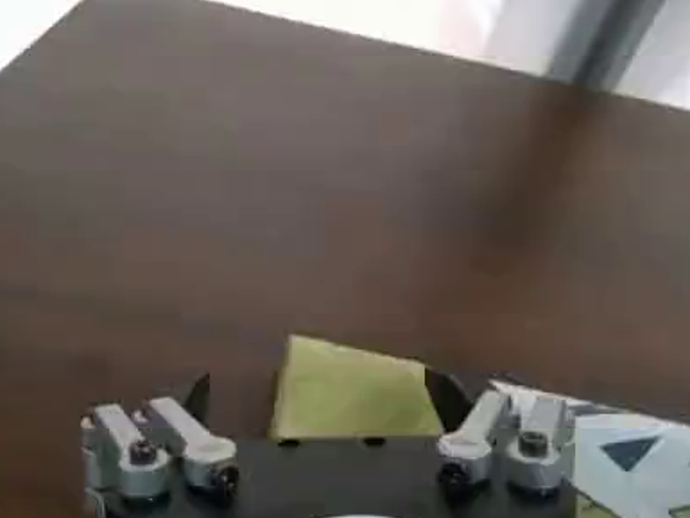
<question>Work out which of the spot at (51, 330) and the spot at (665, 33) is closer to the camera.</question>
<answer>the spot at (51, 330)</answer>
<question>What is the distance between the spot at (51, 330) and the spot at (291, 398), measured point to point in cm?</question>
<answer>10.8 centimeters</answer>
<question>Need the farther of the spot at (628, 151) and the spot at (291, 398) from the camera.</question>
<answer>the spot at (628, 151)</answer>
